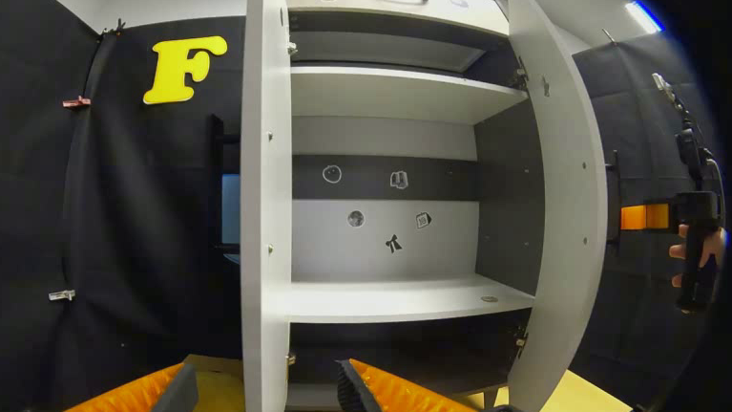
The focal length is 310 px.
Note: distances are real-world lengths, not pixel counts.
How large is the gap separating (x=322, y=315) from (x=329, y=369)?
0.242m

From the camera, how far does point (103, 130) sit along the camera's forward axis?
69.8 cm

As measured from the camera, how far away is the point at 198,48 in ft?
2.829

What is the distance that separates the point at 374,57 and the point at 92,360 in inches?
54.71

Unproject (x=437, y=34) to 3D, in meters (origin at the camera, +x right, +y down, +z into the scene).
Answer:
(0.206, -0.445, 0.605)

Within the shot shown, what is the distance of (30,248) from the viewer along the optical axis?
42.8 cm

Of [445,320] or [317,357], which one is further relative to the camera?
[445,320]

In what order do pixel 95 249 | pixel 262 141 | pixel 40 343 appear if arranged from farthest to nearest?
1. pixel 95 249
2. pixel 40 343
3. pixel 262 141

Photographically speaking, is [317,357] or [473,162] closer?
[317,357]

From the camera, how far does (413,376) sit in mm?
572

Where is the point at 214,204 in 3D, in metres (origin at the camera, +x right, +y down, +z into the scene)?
(-0.448, -0.010, 0.827)

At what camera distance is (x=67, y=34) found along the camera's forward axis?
1.636 feet

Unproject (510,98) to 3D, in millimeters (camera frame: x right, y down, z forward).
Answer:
(348, -267, 603)

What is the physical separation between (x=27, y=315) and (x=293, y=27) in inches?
43.06

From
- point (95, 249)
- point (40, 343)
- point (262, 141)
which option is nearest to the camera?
point (262, 141)

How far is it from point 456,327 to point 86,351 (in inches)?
45.92

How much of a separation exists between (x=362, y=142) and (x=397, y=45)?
1.015 ft

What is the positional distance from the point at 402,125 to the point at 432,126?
0.300 feet

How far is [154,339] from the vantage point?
0.727 metres

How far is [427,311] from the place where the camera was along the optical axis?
1.654 feet

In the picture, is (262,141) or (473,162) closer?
(262,141)

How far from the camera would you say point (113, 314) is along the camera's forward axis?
65.6cm

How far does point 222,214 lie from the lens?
2.755ft
